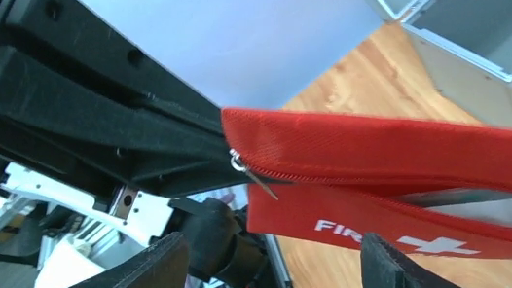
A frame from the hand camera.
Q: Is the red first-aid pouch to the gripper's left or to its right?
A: That's right.
